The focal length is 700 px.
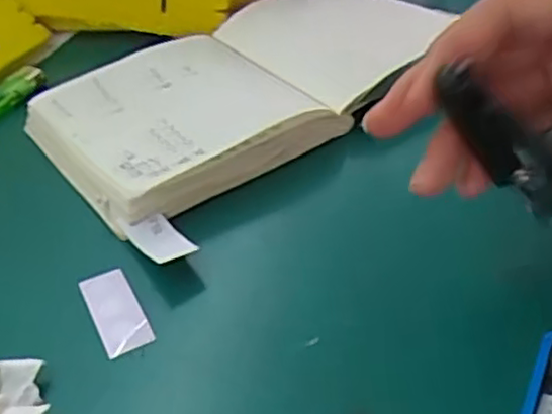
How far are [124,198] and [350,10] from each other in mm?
241

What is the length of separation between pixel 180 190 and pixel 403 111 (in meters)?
0.128

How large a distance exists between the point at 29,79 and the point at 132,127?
0.112 metres

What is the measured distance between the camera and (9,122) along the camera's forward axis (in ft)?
1.347

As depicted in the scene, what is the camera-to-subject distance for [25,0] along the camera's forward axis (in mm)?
474

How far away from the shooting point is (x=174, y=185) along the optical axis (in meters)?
0.312

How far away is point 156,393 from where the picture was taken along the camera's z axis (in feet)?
0.809

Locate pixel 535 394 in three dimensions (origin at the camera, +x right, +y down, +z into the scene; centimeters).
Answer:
(8.4, 6.0, 21.8)

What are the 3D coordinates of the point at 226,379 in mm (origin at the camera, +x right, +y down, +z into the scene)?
(-18, 63, 250)

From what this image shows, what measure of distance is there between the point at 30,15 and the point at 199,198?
0.235 metres

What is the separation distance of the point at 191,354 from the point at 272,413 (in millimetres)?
44

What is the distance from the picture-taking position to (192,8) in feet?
1.502

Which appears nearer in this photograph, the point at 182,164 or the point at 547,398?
the point at 547,398

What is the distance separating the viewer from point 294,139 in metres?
0.342

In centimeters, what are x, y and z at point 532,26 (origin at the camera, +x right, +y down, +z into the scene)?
(7.8, -5.5, 21.6)

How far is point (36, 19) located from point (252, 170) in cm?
23.4

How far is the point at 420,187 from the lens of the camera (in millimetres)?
228

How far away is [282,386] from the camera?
0.808ft

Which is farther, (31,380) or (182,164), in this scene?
(182,164)

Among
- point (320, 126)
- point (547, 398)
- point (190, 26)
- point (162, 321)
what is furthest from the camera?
point (190, 26)

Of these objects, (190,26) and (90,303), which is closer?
(90,303)

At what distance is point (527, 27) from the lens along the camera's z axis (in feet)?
0.708

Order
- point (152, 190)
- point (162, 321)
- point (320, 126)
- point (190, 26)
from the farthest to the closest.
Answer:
point (190, 26) → point (320, 126) → point (152, 190) → point (162, 321)
